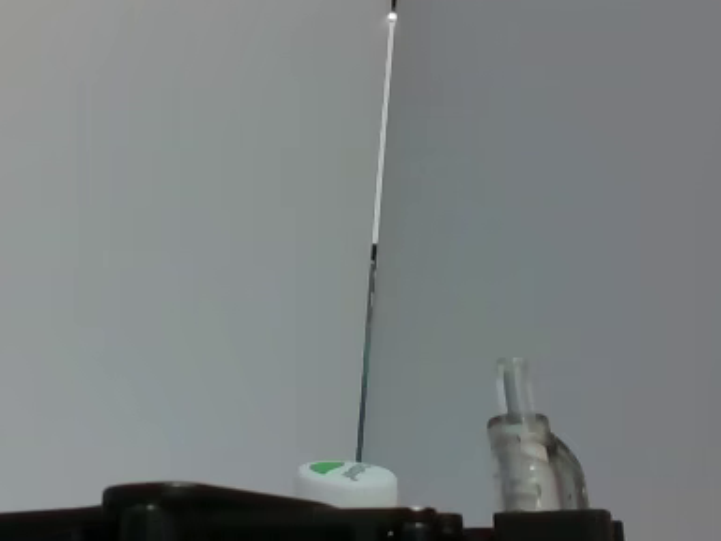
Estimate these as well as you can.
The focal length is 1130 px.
What's the z-distance of the spot at [366, 68] from the camera in centimetres? Around 81.1cm.
What's the z-distance of the spot at [302, 229] from the camera in centimetres? Around 80.1cm.
What's the z-distance of the spot at [489, 122] from the camera in centimetres? Around 71.5cm.
What's the z-distance of the spot at [281, 178] from the camera in centimetres? Around 78.8cm.
